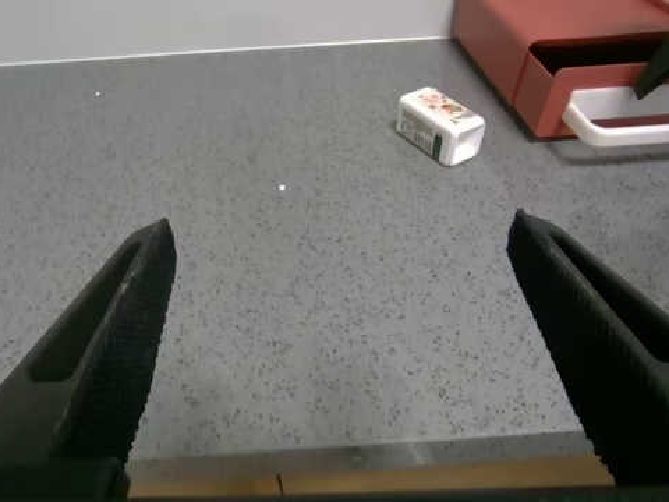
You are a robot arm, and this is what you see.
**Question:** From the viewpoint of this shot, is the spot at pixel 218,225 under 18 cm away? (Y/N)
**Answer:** N

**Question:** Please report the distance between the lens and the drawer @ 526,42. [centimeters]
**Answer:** 46.5

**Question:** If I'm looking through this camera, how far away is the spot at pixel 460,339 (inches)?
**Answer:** 12.0

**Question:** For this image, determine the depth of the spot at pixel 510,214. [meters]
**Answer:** 0.392

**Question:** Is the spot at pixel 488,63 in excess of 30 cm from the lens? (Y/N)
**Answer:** Y

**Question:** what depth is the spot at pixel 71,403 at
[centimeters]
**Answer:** 6.5

